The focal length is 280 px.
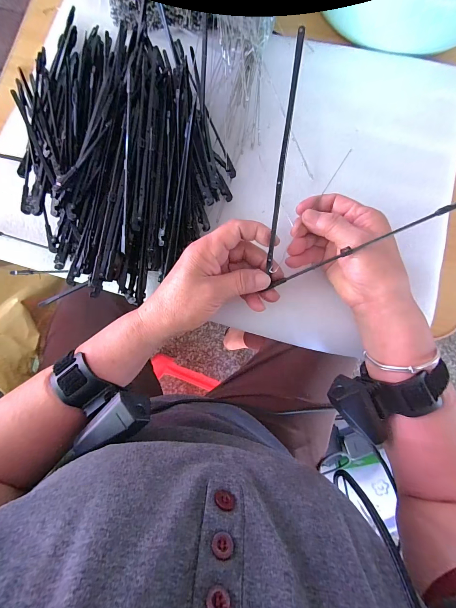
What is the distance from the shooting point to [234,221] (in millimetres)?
242

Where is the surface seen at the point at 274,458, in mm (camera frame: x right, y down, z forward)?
(38, 125, 226)

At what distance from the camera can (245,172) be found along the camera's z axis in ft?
1.055

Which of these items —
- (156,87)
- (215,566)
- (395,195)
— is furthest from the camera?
(395,195)

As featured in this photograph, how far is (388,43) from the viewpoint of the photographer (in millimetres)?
358

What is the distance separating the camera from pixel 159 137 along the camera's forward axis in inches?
10.92

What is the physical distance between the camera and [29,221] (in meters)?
0.309

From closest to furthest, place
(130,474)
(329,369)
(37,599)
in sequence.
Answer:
(37,599)
(130,474)
(329,369)

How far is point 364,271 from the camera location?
239mm

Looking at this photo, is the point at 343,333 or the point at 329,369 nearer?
the point at 343,333

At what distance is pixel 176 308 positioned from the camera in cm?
24.0

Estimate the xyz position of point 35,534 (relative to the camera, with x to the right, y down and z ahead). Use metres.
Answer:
(-0.105, 0.126, 0.151)

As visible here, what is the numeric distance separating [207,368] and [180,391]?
0.124 meters

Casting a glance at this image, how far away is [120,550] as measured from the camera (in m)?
0.143

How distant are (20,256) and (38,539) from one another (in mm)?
261

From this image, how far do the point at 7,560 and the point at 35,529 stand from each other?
0.049 ft

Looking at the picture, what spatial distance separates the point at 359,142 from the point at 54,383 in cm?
41.4

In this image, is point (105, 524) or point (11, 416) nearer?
point (105, 524)

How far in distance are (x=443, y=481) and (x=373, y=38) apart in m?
0.513

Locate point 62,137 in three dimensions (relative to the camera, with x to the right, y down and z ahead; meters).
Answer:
(-0.165, -0.165, 0.277)

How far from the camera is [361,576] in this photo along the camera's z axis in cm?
15.9

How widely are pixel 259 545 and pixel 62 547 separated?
107 millimetres

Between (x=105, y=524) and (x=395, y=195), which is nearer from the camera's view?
(x=105, y=524)
